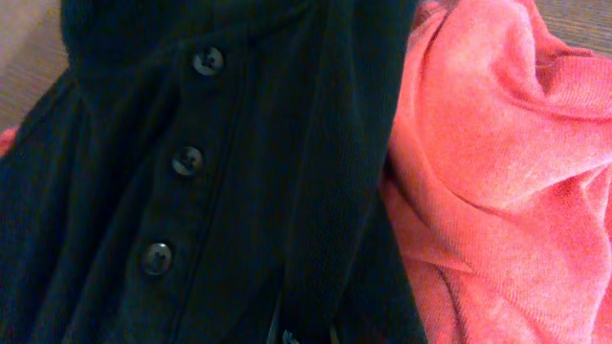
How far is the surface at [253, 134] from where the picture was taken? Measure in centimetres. about 12.4cm
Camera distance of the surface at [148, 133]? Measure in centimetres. about 13.8cm
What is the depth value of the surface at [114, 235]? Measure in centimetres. about 13.2cm
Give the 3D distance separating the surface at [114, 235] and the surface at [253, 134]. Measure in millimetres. about 75mm
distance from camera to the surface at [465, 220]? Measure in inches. about 3.6in
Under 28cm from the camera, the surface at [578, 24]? yes
